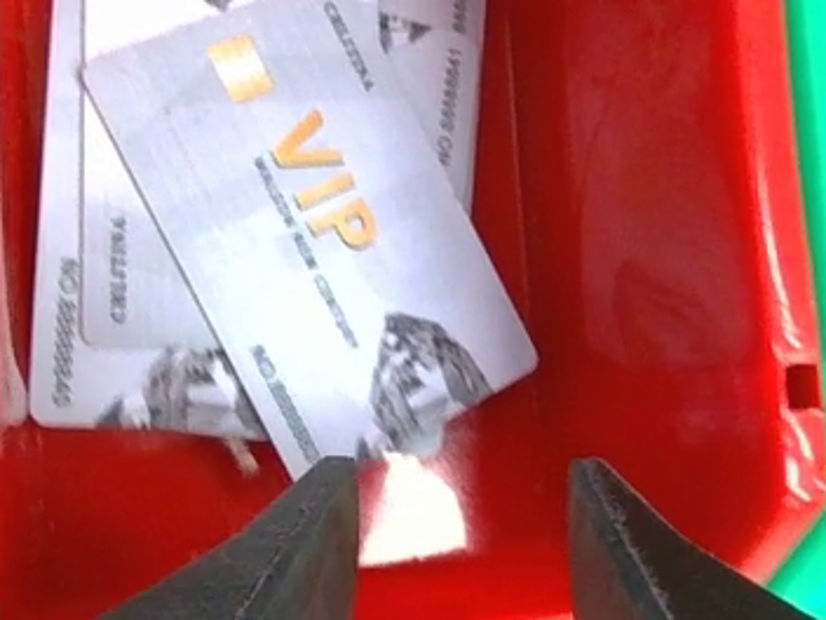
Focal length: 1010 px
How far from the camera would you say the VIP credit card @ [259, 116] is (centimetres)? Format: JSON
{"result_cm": 18.7}
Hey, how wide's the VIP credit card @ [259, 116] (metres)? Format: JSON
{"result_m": 0.052}
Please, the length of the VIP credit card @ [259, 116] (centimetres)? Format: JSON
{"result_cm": 8.8}
